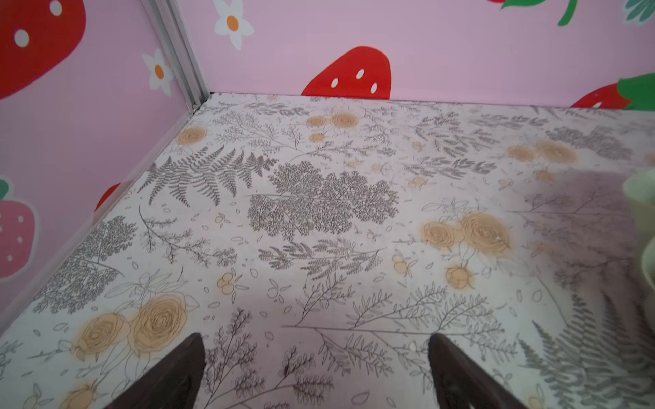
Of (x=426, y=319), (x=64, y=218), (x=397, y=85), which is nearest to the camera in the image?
(x=426, y=319)

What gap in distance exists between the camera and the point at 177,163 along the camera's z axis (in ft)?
0.94

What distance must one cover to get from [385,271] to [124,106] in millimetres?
418

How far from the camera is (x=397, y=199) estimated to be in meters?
0.24

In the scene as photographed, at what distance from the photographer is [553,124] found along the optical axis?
30.7 centimetres

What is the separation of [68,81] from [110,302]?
26.7 centimetres

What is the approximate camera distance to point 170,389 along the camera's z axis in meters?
0.07

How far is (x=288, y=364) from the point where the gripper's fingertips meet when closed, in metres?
0.07

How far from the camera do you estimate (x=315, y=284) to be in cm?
18.6

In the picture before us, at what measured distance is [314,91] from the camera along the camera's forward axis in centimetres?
39.9

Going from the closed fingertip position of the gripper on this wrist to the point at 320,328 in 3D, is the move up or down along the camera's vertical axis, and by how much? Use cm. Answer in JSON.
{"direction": "down", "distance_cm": 2.7}

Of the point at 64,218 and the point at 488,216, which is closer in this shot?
the point at 488,216

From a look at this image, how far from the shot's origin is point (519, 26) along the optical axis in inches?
12.05

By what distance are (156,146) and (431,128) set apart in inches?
14.76

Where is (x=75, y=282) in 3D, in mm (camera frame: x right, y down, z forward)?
(-206, 55, 194)

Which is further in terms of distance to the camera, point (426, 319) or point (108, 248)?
point (108, 248)

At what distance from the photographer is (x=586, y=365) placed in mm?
145

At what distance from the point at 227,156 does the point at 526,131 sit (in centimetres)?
39.0

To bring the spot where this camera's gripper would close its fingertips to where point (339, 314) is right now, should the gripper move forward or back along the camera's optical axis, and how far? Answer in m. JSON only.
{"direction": "forward", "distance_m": 0.076}

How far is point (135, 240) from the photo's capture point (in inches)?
8.59

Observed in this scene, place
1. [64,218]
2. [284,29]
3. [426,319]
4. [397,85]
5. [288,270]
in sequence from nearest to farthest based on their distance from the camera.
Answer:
[426,319], [288,270], [64,218], [284,29], [397,85]

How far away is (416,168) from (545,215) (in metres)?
0.12

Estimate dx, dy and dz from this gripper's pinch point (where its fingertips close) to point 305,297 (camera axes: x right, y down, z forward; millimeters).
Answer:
(-10, 11, 86)

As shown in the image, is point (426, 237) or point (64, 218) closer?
point (426, 237)

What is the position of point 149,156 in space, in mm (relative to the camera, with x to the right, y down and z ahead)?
(-222, -70, 301)

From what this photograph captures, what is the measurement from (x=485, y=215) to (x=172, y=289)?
0.943ft

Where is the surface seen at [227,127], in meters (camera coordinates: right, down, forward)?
(-0.135, -0.117, 0.336)
